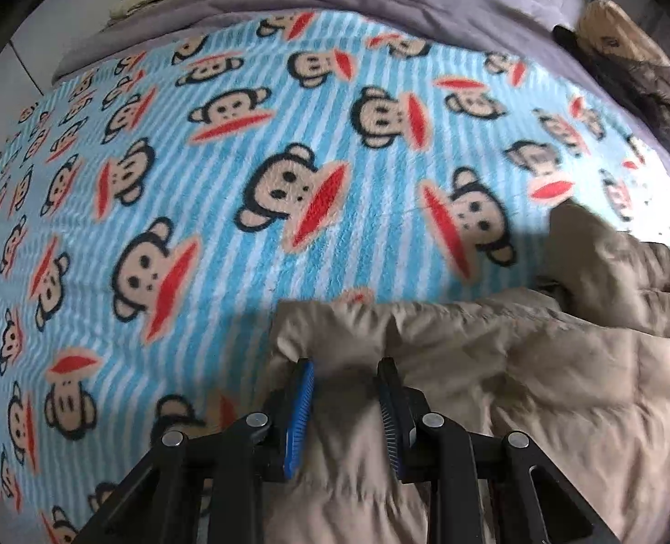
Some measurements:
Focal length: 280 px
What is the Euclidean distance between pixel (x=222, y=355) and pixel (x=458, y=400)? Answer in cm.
About 12.8 cm
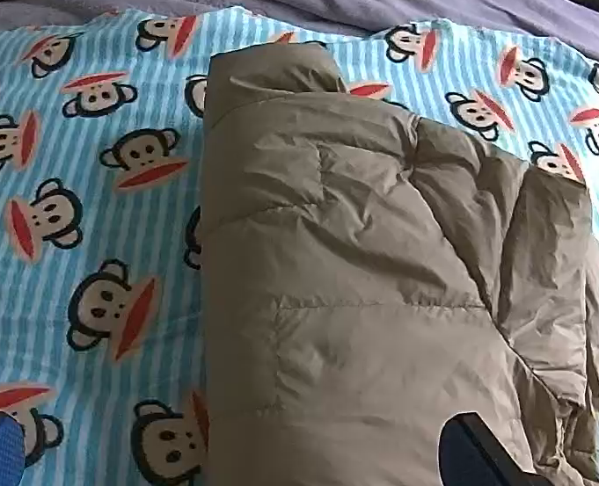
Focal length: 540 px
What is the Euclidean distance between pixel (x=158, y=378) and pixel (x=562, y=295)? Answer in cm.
About 29.9 cm
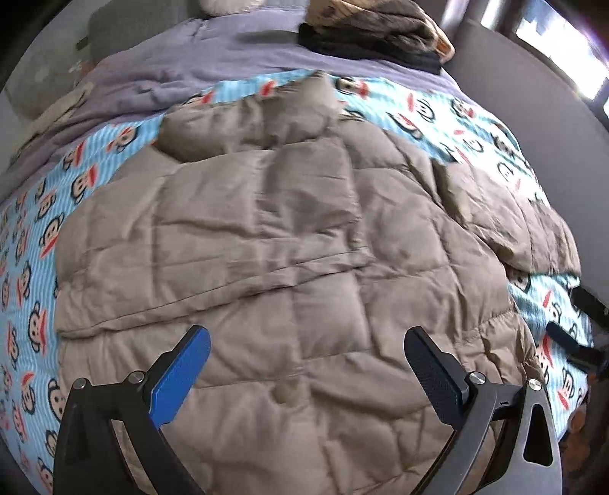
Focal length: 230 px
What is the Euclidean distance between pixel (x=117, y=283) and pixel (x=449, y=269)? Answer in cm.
About 31.7 cm
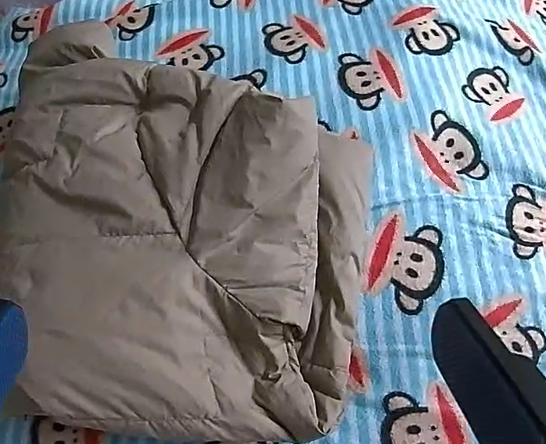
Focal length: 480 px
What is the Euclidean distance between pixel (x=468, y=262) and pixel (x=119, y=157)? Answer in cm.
About 31.2 cm
